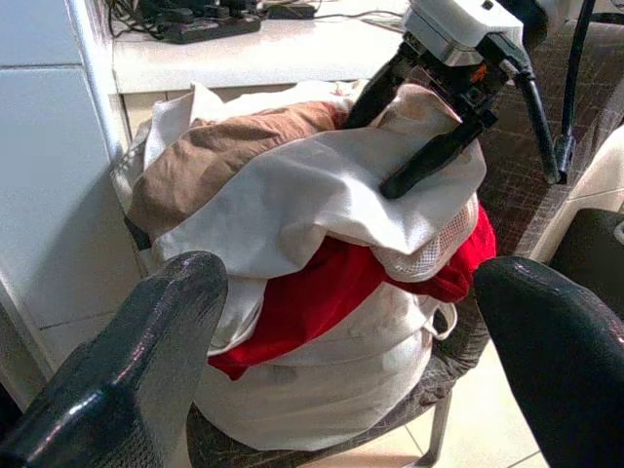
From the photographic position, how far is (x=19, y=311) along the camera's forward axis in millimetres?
411

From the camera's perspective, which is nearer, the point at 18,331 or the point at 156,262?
the point at 156,262

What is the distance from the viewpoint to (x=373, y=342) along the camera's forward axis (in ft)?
1.259

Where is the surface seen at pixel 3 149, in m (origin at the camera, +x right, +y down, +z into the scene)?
(-0.257, -0.071, 0.325)

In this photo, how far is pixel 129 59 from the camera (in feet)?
1.843

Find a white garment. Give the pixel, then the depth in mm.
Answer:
(322, 195), 267 mm

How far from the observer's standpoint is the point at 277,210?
271mm

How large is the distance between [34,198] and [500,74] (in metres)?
0.386

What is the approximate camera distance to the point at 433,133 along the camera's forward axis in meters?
0.288

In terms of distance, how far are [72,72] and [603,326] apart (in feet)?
1.251

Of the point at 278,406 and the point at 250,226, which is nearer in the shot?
the point at 250,226

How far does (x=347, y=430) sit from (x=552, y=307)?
46.8cm

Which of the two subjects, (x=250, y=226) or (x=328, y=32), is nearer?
(x=250, y=226)

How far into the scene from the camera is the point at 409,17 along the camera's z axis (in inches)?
8.53

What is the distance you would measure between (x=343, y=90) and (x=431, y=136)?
0.446ft

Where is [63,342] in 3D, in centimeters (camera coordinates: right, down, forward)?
(-29.1, 12.3, 45.6)

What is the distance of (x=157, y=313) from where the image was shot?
68 mm

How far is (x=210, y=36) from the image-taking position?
0.716 metres
